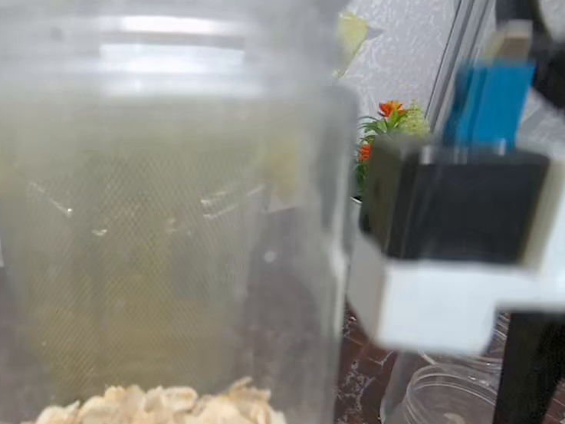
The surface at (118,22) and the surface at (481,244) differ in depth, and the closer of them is the surface at (118,22).
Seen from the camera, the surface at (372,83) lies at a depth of 89.1 cm.
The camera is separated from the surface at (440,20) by 92.3 cm.
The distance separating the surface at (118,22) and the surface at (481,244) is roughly 9.0 cm.
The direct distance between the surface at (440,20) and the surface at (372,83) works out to 13.4 cm.
